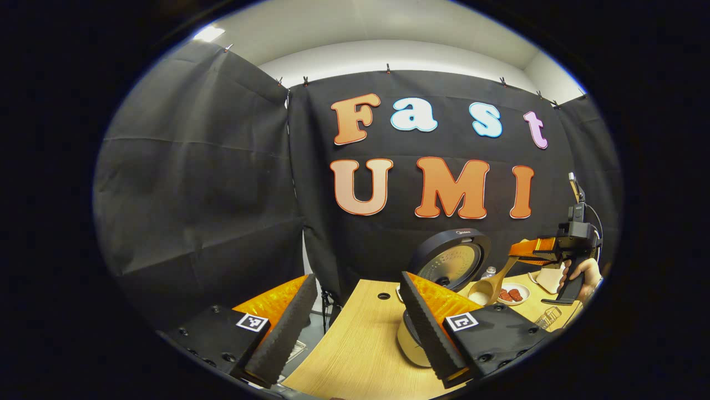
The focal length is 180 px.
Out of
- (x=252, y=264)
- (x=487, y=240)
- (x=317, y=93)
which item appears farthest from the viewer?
(x=317, y=93)

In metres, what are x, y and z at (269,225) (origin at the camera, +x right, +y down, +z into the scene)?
(-0.422, 0.123, 0.767)

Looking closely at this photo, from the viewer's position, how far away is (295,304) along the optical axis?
96 millimetres

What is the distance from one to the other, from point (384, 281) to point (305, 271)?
0.533 meters

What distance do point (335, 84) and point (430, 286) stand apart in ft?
3.996

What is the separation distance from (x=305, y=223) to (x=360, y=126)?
27.90 inches

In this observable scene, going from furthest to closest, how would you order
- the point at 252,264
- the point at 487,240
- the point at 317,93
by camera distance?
1. the point at 317,93
2. the point at 252,264
3. the point at 487,240

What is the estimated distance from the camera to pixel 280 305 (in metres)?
0.091

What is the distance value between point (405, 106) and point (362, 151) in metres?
0.364

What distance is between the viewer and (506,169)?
0.647 meters

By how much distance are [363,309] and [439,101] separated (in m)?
1.180

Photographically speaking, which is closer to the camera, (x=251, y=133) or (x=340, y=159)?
(x=251, y=133)

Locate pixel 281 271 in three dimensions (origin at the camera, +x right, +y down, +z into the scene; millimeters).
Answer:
(-394, 398, 789)

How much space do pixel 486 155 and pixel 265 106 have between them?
120.3cm

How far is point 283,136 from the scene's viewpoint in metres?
0.942

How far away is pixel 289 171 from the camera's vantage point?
994mm

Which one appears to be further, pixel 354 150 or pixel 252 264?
pixel 354 150

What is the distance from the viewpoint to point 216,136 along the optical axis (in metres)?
0.483

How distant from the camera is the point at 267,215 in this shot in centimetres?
76.1

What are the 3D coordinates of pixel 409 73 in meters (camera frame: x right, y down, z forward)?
(0.296, -0.855, 0.739)

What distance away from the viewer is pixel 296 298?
10.3cm

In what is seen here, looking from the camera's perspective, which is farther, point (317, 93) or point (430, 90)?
point (317, 93)

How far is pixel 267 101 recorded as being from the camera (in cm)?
77.3
